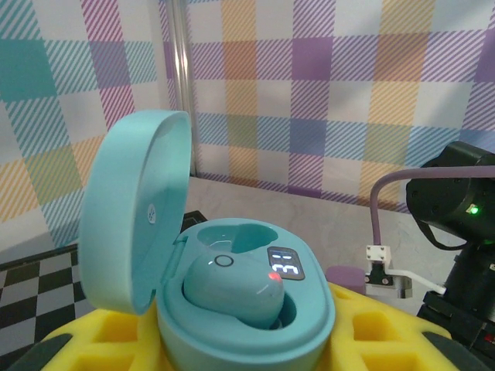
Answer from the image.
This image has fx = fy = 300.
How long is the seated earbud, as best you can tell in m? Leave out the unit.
0.021

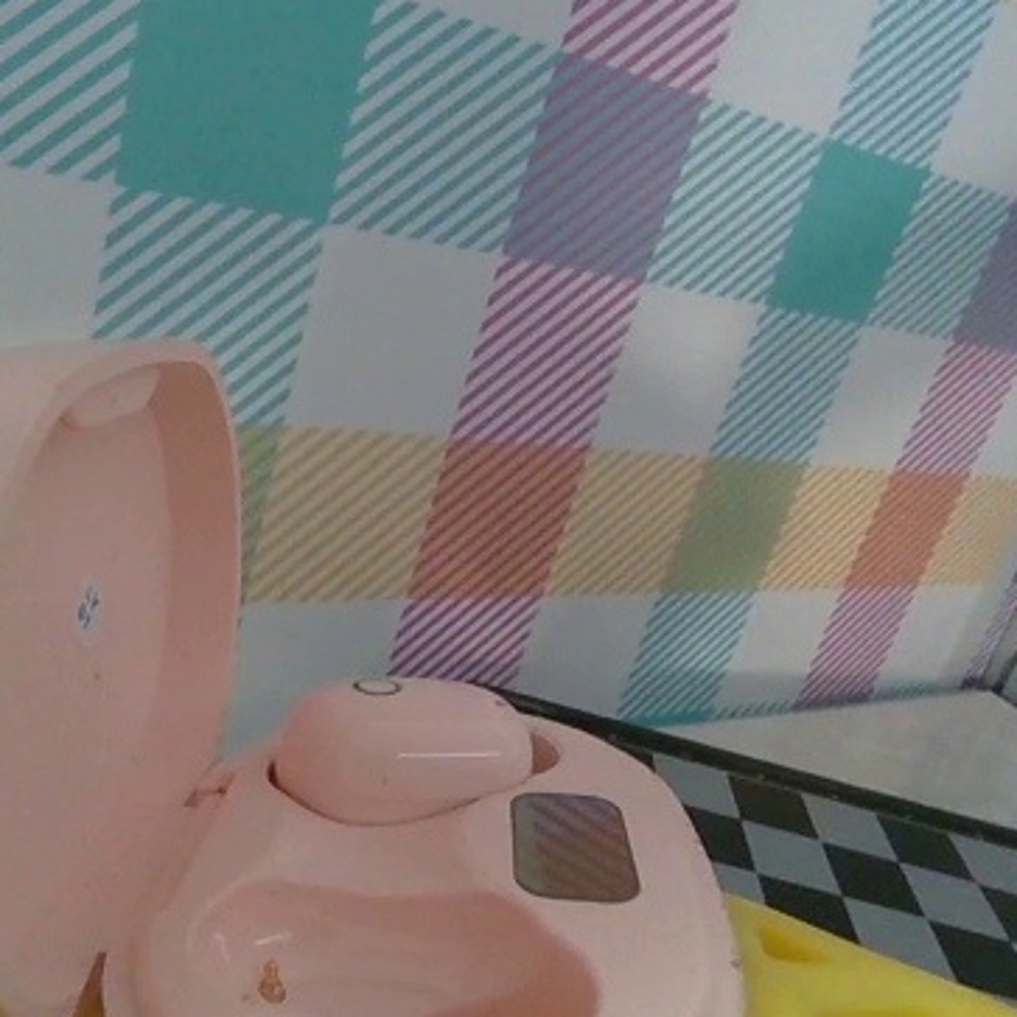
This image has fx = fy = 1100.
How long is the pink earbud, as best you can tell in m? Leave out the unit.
0.020

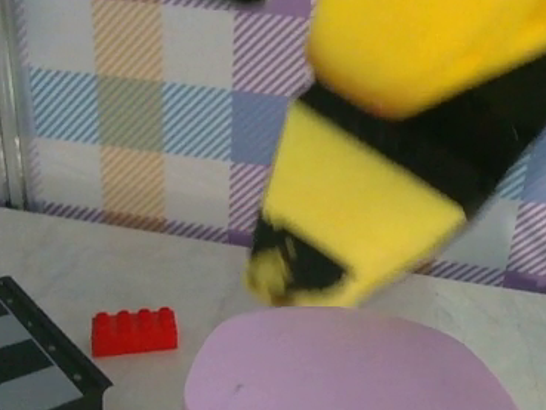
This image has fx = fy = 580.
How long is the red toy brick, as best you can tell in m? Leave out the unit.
0.062

